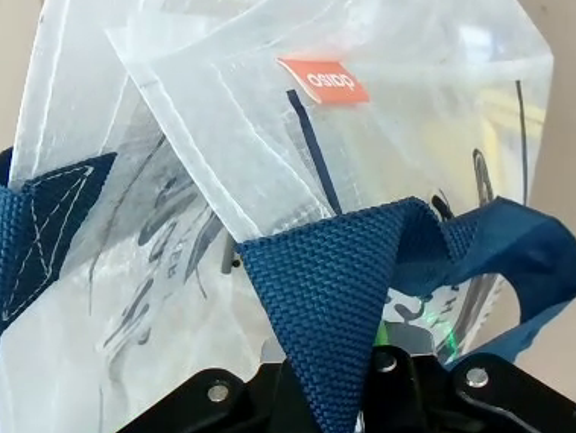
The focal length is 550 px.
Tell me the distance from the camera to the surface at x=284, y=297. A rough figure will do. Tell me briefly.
The camera is 9 centimetres from the surface at x=284, y=297.

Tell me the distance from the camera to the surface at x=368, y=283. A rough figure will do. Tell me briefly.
The camera is 9 centimetres from the surface at x=368, y=283.

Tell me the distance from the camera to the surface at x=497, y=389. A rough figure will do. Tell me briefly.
The camera is 9 centimetres from the surface at x=497, y=389.

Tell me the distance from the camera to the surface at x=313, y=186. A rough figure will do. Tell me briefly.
The camera is 10 centimetres from the surface at x=313, y=186.

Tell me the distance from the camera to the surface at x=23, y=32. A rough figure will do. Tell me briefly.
The camera is 38 centimetres from the surface at x=23, y=32.

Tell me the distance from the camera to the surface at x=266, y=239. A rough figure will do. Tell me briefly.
The camera is 9 centimetres from the surface at x=266, y=239.

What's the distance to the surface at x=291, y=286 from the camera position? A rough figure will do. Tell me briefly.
I'd estimate 9 centimetres.

